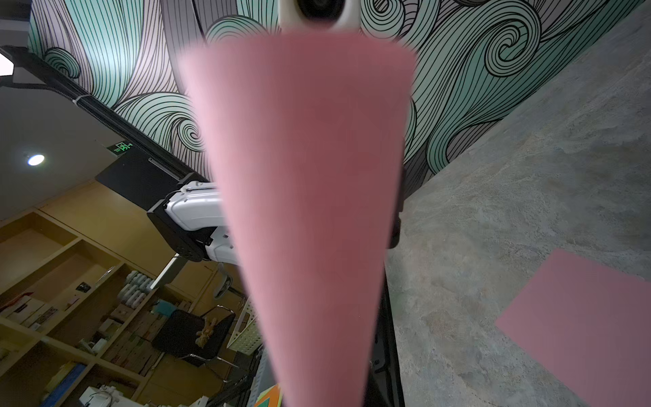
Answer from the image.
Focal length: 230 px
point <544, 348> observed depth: 0.241 m
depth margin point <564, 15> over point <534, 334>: 0.205 m
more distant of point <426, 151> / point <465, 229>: point <426, 151>
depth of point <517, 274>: 0.303 m
